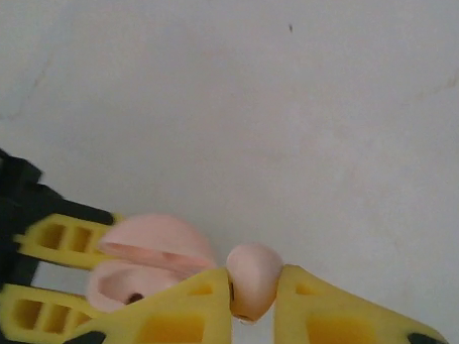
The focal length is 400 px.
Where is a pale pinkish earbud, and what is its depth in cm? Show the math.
Position in the image: (254, 266)
Endpoints: (241, 319), (259, 244)
Size in pixels = sqrt((259 - 241)^2 + (319 - 244)^2) = 77 px
Real size: about 1.7 cm
Distance = focal length * real size / size in pixels = 400 * 1.7 / 77 = 8.8 cm
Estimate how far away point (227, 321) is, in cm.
6.7
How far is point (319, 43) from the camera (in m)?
0.272
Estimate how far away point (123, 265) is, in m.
0.159
